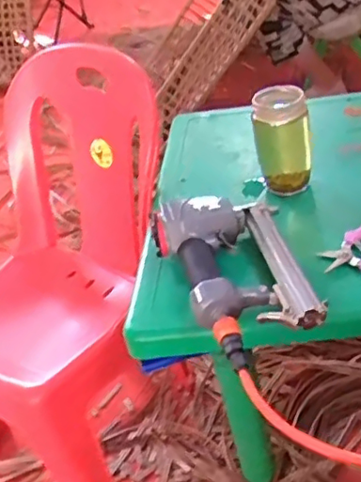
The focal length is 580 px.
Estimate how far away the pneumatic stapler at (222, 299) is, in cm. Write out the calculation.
Endpoints: (157, 209), (247, 365)
Real size ≈ 21.7 cm
Apparent size = √((247 - 157)² + (365 - 209)²) = 180 px
Distance = focal length · real size / apparent size = 580 · 21.7 / 180 = 69.9 cm
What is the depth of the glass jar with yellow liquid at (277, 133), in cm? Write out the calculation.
Endpoints: (275, 85), (289, 195)
Real size ≈ 16.3 cm
Apparent size = √((289 - 275)² + (195 - 85)²) = 111 px
Distance = focal length · real size / apparent size = 580 · 16.3 / 111 = 85.2 cm
